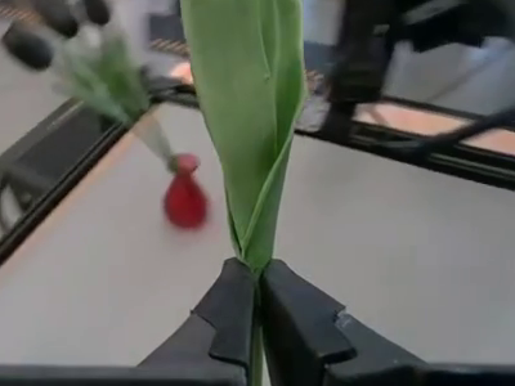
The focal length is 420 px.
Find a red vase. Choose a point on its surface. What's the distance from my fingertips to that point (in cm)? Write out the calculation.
Where the fingertips would meet: at (253, 285), depth ≈ 11.0 cm
Red vase: at (187, 202), depth ≈ 59.2 cm
Ahead = object depth - fingertip depth = 59.2 - 11.0 = 48.2 cm
Right of the fingertips ≈ -4.9 cm
Down from the fingertips ≈ -3.3 cm
Straight-line distance = sqrt(ahead^2 + right^2 + down^2) = sqrt(48.2^2 + (-4.9)^2 + (-3.3)^2) = 48.6 cm
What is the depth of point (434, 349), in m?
0.487
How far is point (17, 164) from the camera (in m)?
1.145
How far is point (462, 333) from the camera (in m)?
0.501
